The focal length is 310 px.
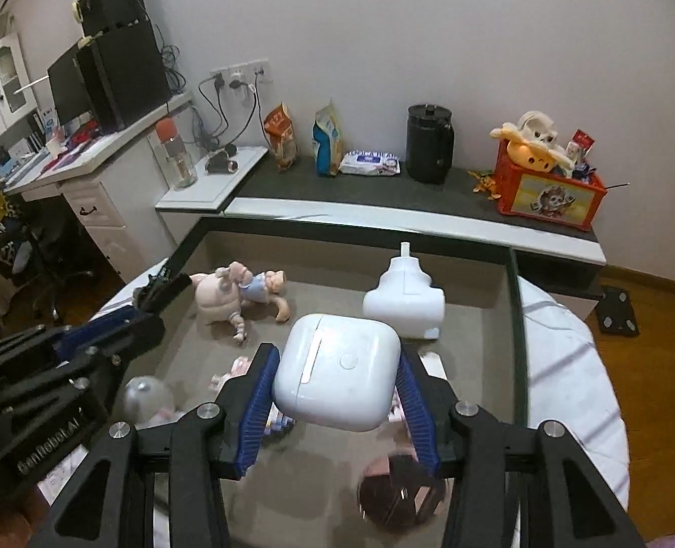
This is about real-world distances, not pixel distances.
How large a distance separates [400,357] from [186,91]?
1298 millimetres

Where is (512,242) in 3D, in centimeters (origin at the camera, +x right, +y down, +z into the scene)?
(45.6, -8.4, 71.6)

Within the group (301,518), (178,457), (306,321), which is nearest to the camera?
(178,457)

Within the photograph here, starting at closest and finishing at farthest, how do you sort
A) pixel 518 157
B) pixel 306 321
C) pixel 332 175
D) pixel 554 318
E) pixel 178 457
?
1. pixel 178 457
2. pixel 306 321
3. pixel 554 318
4. pixel 518 157
5. pixel 332 175

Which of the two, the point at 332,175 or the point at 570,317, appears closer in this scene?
the point at 570,317

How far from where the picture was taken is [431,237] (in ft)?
0.747

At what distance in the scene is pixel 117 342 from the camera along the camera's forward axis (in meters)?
0.119

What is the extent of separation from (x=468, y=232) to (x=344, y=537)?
2.462 ft

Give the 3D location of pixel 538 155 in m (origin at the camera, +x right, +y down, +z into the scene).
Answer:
(0.502, -0.297, 0.613)

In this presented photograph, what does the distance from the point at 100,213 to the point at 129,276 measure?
365 millimetres

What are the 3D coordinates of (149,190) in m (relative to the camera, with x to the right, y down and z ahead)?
(-0.655, -0.293, 0.912)

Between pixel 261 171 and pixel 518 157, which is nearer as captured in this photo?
pixel 518 157

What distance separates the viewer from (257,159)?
3.445ft

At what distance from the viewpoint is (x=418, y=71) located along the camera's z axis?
768mm

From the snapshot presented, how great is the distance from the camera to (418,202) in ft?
2.770

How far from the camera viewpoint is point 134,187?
0.842 metres

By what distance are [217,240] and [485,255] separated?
9.55 inches

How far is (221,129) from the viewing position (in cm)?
107.8

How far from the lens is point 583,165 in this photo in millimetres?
677

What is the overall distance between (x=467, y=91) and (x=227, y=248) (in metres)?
0.875

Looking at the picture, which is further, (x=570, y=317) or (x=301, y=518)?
(x=570, y=317)

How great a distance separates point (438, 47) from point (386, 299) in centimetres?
87.9

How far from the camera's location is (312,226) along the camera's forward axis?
0.826 feet
